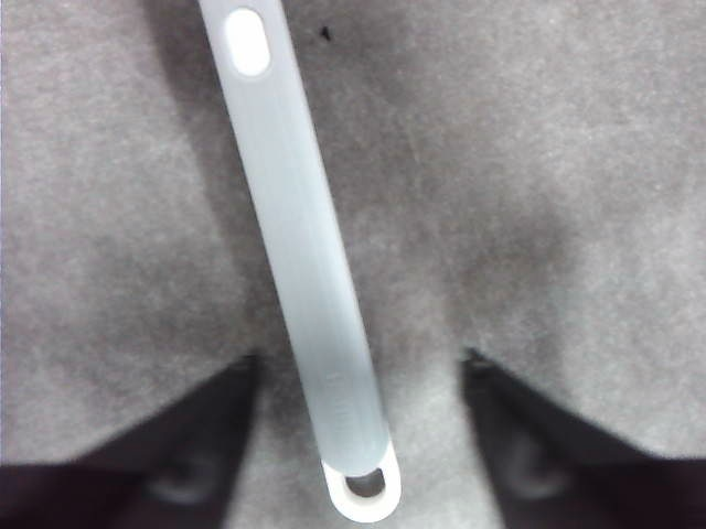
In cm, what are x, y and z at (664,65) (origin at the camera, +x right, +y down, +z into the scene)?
(8.8, -5.8, 14.7)

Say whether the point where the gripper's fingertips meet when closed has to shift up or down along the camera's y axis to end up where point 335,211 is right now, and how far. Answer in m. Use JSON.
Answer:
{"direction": "up", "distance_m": 0.042}

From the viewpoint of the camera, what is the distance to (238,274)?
137 millimetres

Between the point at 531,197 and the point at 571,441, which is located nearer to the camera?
the point at 571,441

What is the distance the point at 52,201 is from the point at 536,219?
13.3 centimetres

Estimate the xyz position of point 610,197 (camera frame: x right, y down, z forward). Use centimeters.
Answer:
(7.1, -1.9, 14.4)

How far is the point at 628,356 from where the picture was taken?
143 millimetres

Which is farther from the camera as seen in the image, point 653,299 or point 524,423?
point 653,299

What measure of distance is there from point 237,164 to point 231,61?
0.028 m

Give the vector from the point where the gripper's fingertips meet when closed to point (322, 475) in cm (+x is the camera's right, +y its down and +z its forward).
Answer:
(-1.0, 3.0, 0.4)

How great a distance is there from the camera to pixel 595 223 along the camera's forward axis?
5.66 inches

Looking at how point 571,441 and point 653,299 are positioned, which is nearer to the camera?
point 571,441

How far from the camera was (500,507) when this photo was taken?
0.107 meters

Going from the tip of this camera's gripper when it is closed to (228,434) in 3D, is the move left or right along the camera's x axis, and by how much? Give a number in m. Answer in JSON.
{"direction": "left", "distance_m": 0.028}

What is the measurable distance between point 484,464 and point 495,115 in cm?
9.3

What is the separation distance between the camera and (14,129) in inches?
5.29

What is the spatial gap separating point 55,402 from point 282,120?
0.095 metres

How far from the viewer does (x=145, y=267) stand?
0.135 m

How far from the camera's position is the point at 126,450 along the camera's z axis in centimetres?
8.3

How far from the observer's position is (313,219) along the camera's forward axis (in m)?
0.121

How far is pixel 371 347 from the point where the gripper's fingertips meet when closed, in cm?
0.8

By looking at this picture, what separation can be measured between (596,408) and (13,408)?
6.23 inches

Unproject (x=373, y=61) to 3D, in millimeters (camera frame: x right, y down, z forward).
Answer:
(3, -58, 141)

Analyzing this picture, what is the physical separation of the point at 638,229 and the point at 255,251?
0.109m

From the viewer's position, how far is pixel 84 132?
0.136 meters
